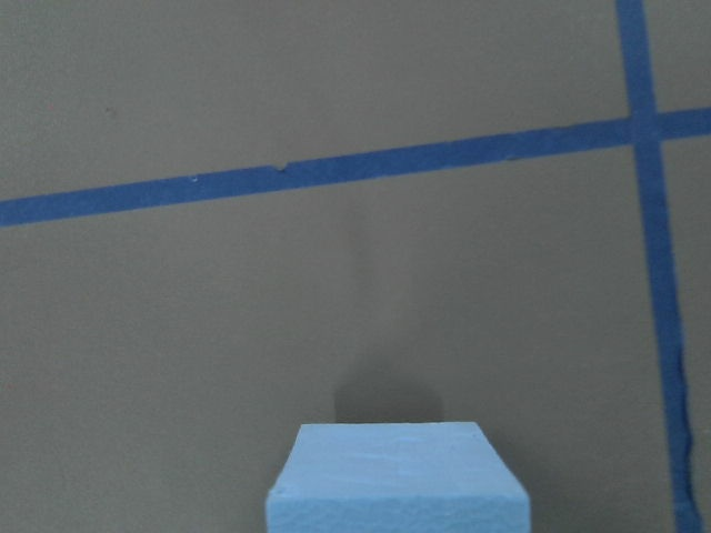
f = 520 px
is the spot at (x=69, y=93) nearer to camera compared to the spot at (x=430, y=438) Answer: No.
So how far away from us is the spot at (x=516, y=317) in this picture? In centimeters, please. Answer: 19.2
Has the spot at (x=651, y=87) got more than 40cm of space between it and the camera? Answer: No.
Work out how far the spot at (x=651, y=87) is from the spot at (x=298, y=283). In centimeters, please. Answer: 15.0
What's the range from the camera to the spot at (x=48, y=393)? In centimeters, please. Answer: 19.7
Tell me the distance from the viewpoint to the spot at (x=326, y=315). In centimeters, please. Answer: 19.3
